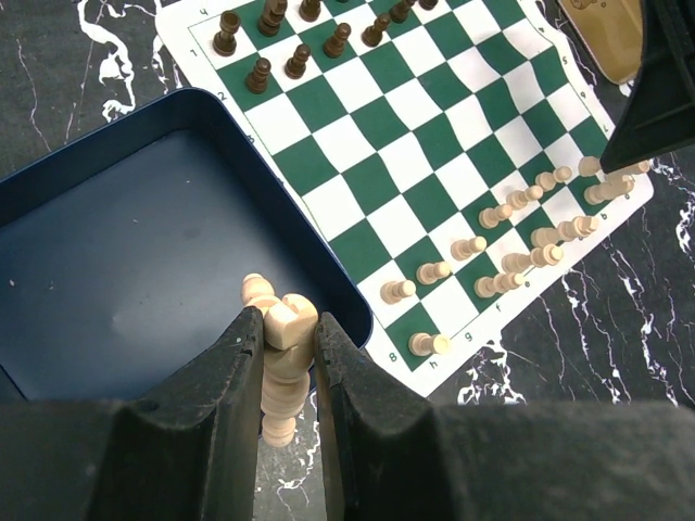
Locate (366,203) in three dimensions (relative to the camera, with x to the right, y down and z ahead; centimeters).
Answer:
(1.3, -4.2, 35.4)

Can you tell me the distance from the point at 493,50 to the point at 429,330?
0.26 metres

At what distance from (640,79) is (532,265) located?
149 millimetres

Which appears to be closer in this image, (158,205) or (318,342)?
(318,342)

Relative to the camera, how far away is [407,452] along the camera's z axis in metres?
0.04

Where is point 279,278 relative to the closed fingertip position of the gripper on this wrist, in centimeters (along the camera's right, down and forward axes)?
(-2.8, -0.7, 16.9)

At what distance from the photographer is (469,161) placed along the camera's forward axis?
39.8 centimetres

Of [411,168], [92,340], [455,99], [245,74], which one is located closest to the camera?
[92,340]

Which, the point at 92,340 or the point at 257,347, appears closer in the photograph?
the point at 257,347

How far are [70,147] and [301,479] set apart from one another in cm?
24.1

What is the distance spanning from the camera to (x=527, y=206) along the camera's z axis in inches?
16.24

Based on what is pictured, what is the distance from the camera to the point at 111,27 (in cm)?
30.7

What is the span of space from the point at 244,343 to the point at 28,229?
0.23m

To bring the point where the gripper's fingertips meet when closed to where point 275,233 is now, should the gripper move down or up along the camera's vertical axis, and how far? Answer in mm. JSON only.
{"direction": "up", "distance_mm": 37}

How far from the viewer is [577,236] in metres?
0.37

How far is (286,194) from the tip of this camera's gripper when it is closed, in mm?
138

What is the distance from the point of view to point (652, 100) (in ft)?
1.10

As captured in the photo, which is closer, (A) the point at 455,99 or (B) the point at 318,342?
(B) the point at 318,342

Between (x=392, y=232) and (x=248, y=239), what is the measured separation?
0.11 m

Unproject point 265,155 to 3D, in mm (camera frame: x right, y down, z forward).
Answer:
(-59, -74, 330)

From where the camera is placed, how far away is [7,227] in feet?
0.84

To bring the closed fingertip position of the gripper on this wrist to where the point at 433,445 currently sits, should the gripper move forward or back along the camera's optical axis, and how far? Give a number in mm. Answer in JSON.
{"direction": "back", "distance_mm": 106}

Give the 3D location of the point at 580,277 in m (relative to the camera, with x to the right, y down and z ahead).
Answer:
(0.196, 0.014, 0.421)

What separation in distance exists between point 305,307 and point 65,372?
0.654 feet

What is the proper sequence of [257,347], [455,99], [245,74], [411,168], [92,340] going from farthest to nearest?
[455,99]
[411,168]
[245,74]
[92,340]
[257,347]

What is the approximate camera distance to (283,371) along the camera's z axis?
5.51 inches

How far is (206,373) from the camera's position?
89 mm
